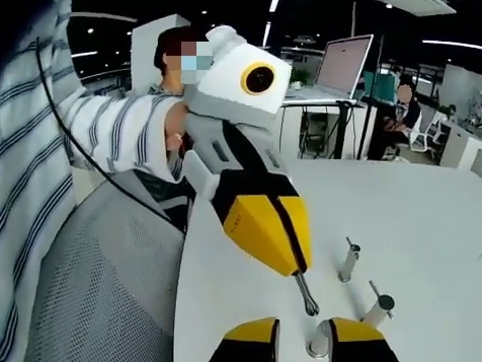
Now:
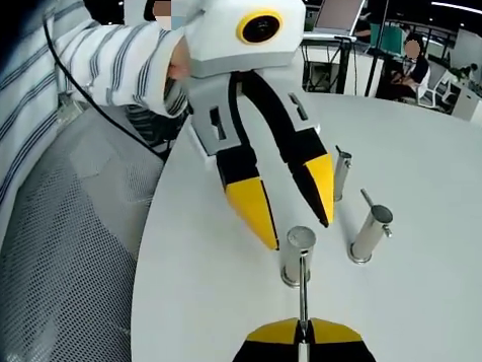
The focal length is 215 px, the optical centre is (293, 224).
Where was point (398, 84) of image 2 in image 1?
[391, 131]
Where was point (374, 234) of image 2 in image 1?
[379, 314]
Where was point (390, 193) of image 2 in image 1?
[391, 267]
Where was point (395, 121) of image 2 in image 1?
[393, 186]
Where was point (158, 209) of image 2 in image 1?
[187, 287]
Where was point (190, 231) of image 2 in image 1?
[223, 312]
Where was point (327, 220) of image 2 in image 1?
moved
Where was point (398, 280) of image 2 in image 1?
[398, 343]
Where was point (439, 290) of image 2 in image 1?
[433, 346]
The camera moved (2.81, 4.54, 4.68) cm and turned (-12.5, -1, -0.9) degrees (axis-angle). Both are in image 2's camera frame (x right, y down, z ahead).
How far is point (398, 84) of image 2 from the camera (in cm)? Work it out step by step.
Match in image 1: (391, 131)
Lens distortion: too large to triangulate
Depth by eye: about 172.6 cm
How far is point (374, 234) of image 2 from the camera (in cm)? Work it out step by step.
Match in image 1: (379, 314)
Lens distortion: too large to triangulate
Depth by eye: about 17.1 cm
